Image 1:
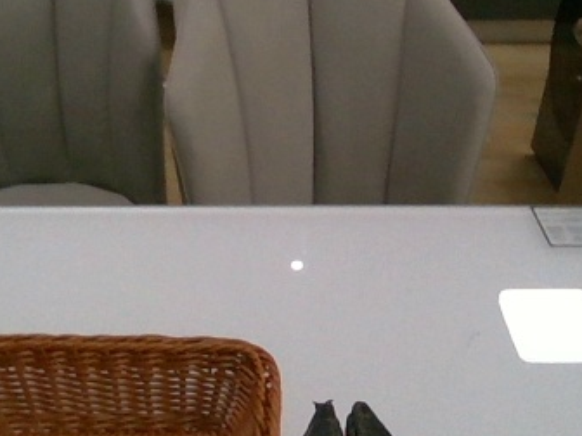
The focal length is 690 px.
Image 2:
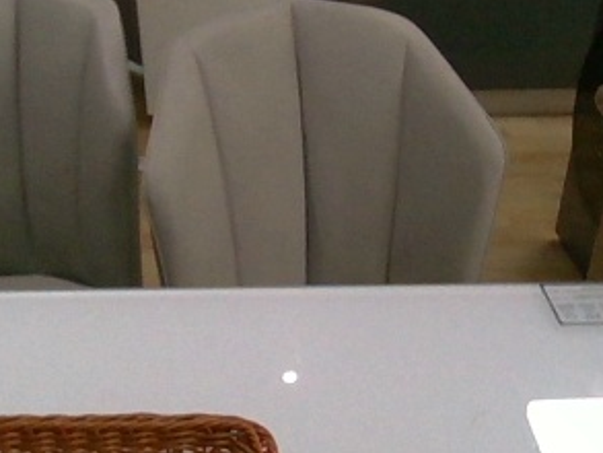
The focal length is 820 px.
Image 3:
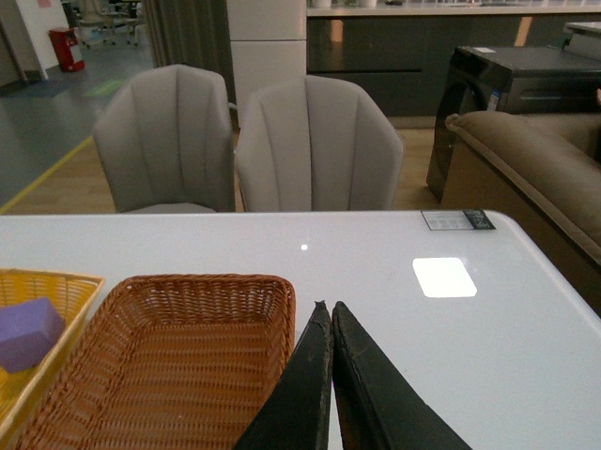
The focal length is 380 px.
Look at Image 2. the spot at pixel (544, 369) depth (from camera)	71.5 centimeters
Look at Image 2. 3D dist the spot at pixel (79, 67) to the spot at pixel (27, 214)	27.7 centimeters
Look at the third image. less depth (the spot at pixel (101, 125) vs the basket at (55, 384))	the basket at (55, 384)
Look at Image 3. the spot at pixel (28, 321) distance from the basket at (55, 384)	11.1 centimeters
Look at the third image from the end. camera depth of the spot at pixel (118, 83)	111.9 centimeters
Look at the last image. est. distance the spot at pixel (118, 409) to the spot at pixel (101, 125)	99.2 centimeters
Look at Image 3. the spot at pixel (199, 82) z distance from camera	110.4 centimeters
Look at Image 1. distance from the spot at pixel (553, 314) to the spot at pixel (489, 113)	42.5 centimeters
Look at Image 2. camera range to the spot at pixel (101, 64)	116.3 centimeters
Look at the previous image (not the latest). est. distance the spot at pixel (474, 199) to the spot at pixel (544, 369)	37.4 centimeters
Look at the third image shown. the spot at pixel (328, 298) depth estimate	57.1 centimeters
